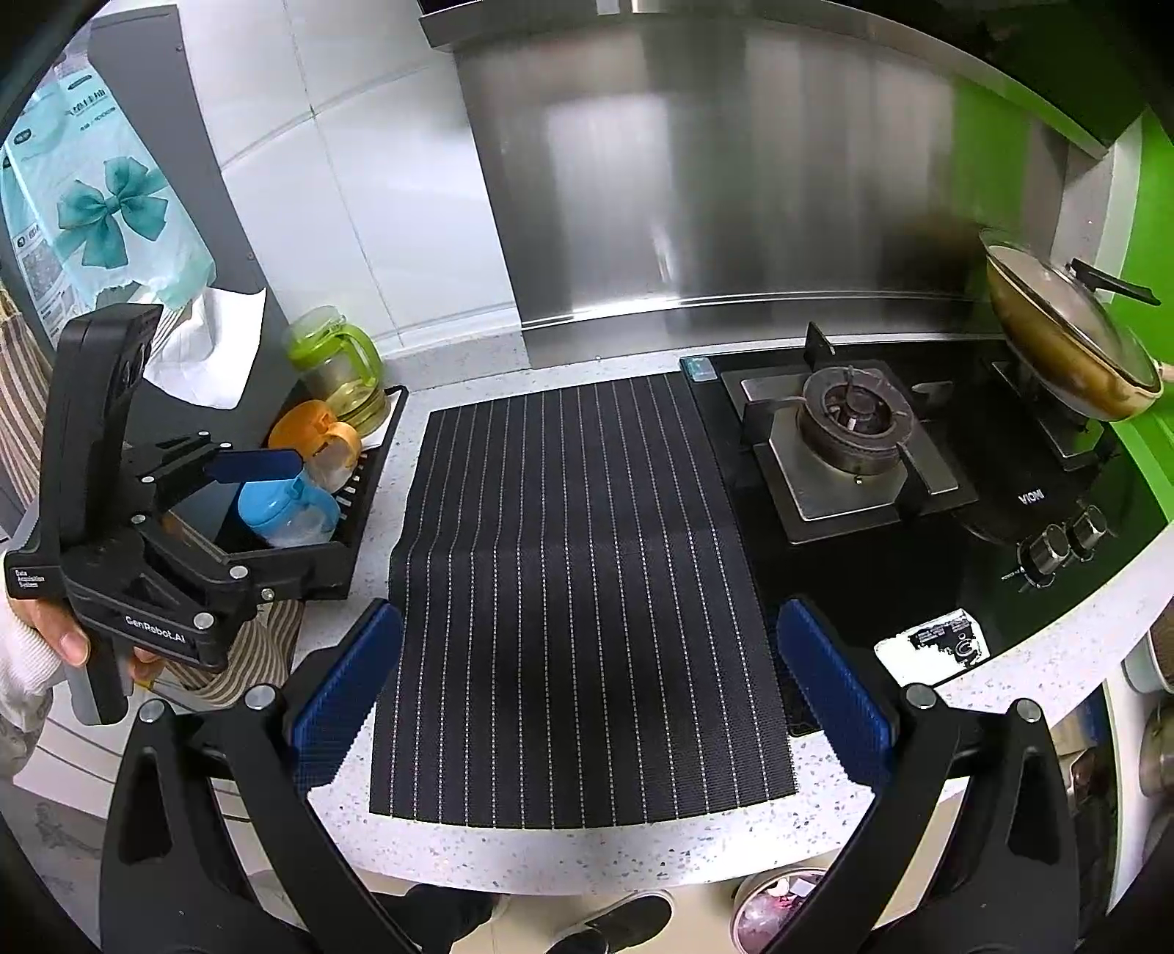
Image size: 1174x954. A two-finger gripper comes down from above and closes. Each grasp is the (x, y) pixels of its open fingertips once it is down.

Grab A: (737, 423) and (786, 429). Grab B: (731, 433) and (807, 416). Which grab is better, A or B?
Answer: B

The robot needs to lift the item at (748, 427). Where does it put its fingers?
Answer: [[730, 432], [809, 418]]

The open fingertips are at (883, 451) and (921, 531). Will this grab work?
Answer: Yes

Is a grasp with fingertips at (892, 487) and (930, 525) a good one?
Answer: No

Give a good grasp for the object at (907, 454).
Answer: [[885, 458], [919, 523]]

